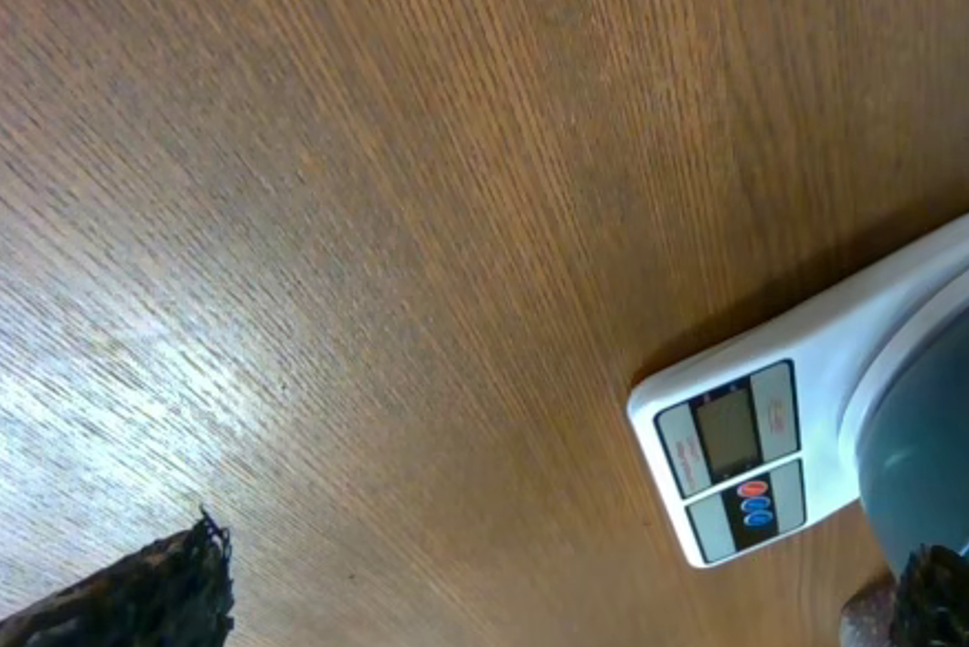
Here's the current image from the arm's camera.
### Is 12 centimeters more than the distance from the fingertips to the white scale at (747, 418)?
no

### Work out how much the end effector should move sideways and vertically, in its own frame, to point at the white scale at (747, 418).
6.8 centimeters right / 8.6 centimeters down

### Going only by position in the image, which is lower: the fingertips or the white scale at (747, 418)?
the fingertips

